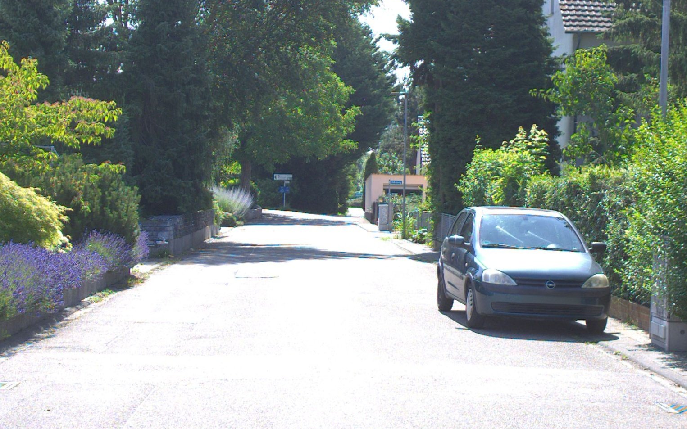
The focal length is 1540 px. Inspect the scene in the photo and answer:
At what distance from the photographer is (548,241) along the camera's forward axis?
64.4 ft

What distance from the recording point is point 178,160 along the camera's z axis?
38965 millimetres

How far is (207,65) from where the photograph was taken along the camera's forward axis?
40.0 m

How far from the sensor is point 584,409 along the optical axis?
11316 mm

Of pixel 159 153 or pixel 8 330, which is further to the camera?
pixel 159 153

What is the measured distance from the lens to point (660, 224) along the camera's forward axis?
56.0 ft

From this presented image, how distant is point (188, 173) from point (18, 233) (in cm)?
2111

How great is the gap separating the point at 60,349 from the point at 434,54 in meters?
30.7

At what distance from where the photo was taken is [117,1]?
145ft

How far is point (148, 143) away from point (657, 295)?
24.0 m

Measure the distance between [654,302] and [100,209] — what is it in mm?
8943

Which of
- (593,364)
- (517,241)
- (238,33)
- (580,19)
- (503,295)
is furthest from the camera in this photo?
(580,19)

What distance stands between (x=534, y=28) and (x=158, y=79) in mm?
10883

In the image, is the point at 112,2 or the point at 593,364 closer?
the point at 593,364

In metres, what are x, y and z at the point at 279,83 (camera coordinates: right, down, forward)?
(-1.81, -3.67, 43.23)

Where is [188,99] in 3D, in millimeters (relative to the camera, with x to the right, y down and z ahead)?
(-3949, -2926, 39291)

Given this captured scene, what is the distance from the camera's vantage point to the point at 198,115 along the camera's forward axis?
40.6 metres

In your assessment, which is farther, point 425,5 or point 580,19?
point 580,19

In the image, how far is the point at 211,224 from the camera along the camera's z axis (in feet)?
149

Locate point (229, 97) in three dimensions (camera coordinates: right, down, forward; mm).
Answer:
(-3281, -3364, 44563)

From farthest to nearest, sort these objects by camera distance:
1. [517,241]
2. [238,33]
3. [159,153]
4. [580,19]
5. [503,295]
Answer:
[580,19], [238,33], [159,153], [517,241], [503,295]

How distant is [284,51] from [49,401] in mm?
34557

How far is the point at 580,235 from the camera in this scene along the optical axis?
1949 cm
